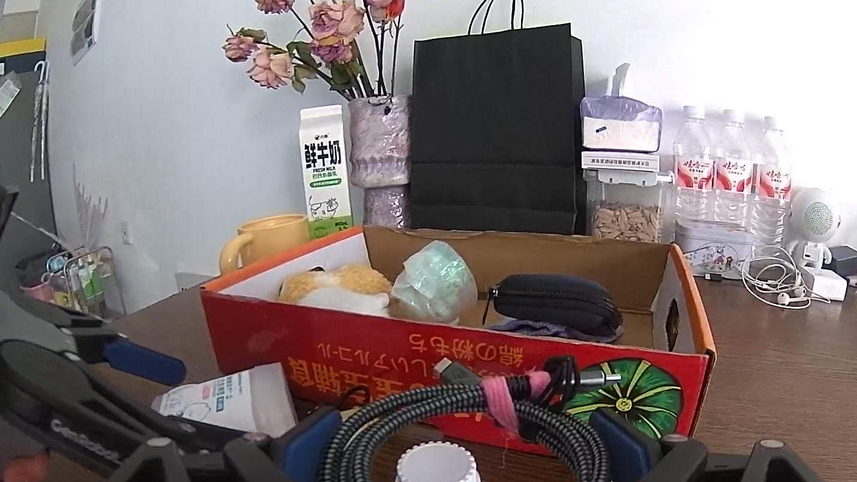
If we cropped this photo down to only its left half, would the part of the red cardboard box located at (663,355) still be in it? No
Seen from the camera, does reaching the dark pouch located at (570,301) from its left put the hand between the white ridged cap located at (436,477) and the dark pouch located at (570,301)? Yes
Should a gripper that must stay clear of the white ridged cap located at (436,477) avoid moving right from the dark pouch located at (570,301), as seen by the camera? No
